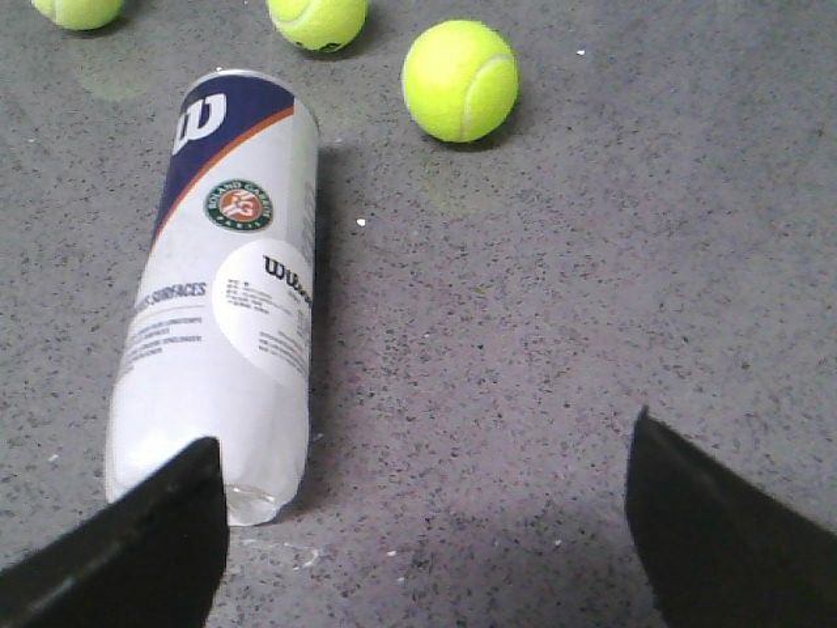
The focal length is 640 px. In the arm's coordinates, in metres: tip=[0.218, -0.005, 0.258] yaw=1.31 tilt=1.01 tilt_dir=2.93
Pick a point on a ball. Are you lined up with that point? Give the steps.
Ball: pixel (461, 79)
Where the gripper would land if lowered straight down: below the image
Offset right in the image ≈ 0.014 m
Offset up in the image ≈ 0.259 m
Image right, in the arm's axes = (cos(yaw), sin(yaw)) = (cos(1.31), sin(1.31)) = (0.258, 0.966)
Image up, in the arm's axes = (-sin(yaw), cos(yaw)) = (-0.966, 0.258)
Move = offset right * image right + offset up * image up = 0.014 * (0.258, 0.966) + 0.259 * (-0.966, 0.258) = (-0.247, 0.080) m
Goal = tip + move = (0.218, -0.005) + (-0.247, 0.080) = (-0.029, 0.075) m
Length of the move = sqrt((-0.247)^2 + 0.080^2) = 0.260 m
Lined up (within 0.02 m)? 0.260 >= 0.02, so no
